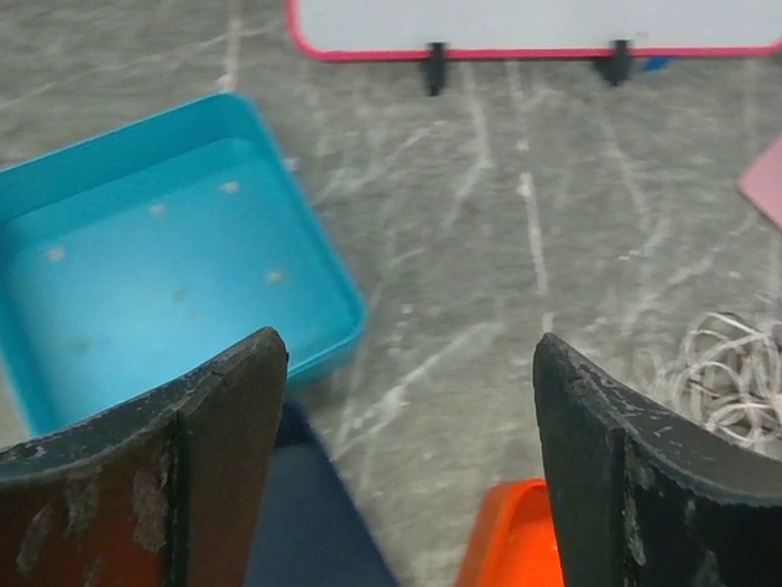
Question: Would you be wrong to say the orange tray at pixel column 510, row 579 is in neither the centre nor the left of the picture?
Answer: No.

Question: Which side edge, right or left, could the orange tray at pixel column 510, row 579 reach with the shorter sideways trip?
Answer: Right.

